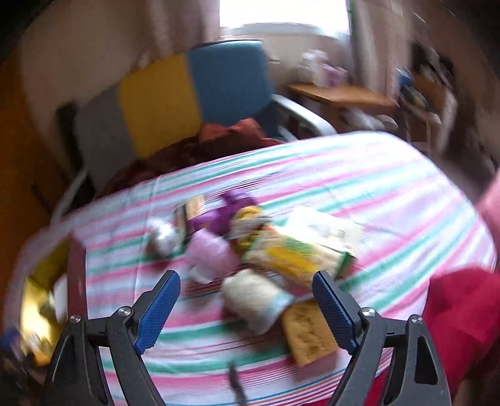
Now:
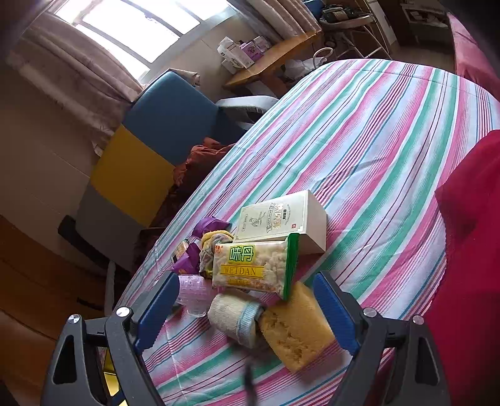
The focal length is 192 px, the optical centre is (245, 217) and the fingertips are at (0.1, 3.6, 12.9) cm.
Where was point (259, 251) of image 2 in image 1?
[314, 251]
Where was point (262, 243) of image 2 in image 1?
[317, 245]
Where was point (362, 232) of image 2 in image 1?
[375, 277]
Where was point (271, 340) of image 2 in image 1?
[290, 332]
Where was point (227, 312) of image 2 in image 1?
[257, 291]
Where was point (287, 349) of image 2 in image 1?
[303, 343]
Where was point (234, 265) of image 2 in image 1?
[287, 252]
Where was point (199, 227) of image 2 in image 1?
[232, 195]
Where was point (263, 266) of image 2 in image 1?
[314, 265]
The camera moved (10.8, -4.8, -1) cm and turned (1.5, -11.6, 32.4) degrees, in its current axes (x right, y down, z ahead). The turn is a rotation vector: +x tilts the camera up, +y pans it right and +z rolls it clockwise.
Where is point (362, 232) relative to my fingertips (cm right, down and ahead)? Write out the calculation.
Same point in image 1: (375, 277)
Lens distortion: too large to triangulate
Depth ≈ 17.6 cm
Right of the camera ≈ 12.3 cm
Down from the camera ≈ 1.6 cm
From the fingertips = (right, down, depth) - fingertips = (12.3, 1.6, 17.6) - (0.1, 3.6, 12.9) = (12.2, -2.0, 4.7) cm
Would closing now pinch that exact spot? no
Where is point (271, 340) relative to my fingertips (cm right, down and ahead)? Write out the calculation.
Same point in image 1: (290, 332)
Lens distortion: too large to triangulate
Depth ≈ 15.5 cm
Right of the camera ≈ 2.4 cm
Down from the camera ≈ 11.8 cm
From the fingertips = (right, down, depth) - fingertips = (2.4, 11.8, 15.5) - (0.1, 3.6, 12.9) = (2.3, 8.2, 2.6) cm
Would closing now pinch that exact spot? no
